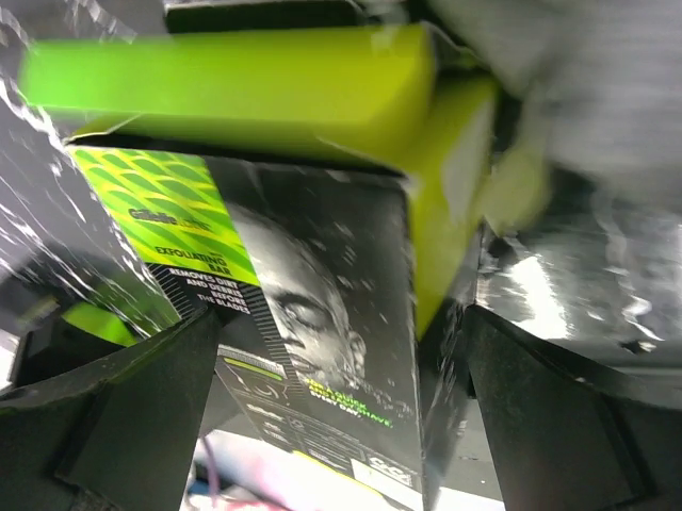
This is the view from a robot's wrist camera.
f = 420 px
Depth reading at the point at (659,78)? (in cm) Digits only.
8.6
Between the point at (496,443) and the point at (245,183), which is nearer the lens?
point at (245,183)
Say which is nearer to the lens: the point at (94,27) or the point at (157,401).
point at (157,401)
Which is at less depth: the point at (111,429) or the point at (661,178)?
point at (111,429)
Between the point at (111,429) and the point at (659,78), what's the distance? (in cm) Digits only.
13.1
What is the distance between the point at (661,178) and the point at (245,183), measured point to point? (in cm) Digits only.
9.9
